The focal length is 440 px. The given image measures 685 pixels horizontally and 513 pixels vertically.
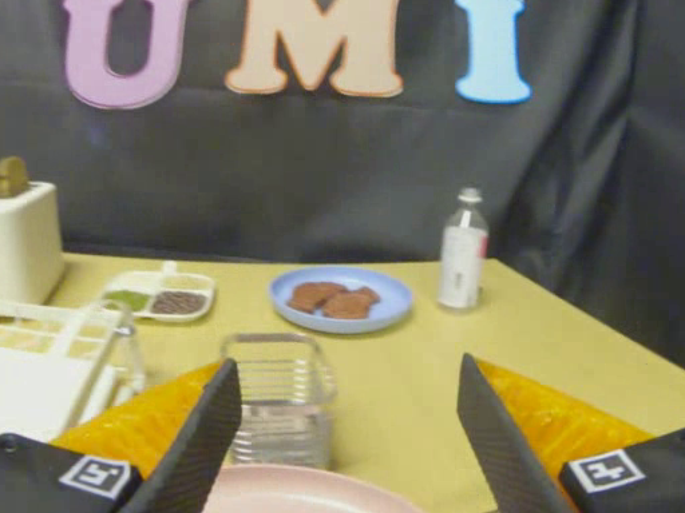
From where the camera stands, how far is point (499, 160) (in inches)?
36.83

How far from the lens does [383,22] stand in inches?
31.53

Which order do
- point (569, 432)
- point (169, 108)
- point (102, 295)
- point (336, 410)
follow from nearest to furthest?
point (569, 432), point (336, 410), point (102, 295), point (169, 108)

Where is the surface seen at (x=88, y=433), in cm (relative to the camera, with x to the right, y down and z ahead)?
(-6.4, 5.4, 8.9)

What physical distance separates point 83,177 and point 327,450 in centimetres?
79.8

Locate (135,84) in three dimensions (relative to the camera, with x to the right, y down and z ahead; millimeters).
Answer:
(-420, -378, 742)

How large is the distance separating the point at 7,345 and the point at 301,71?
763mm

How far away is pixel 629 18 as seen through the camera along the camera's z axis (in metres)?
0.852

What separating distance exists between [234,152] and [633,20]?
116.0cm

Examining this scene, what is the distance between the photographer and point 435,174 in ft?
3.074

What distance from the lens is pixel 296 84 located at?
32.21 inches

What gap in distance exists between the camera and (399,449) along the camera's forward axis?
1.134 feet

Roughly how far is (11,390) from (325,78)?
0.821 metres

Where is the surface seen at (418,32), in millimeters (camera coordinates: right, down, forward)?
(164, -554, 825)

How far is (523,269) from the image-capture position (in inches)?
41.42

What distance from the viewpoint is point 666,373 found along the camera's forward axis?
45.7 cm

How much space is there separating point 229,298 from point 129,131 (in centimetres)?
46.1

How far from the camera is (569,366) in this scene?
1.639 feet

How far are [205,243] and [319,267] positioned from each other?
0.305 m

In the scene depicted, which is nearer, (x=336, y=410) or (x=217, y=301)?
(x=336, y=410)

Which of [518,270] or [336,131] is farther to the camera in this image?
[518,270]

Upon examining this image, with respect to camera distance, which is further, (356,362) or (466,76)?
(466,76)

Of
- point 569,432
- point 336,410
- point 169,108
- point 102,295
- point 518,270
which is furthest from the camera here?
point 518,270
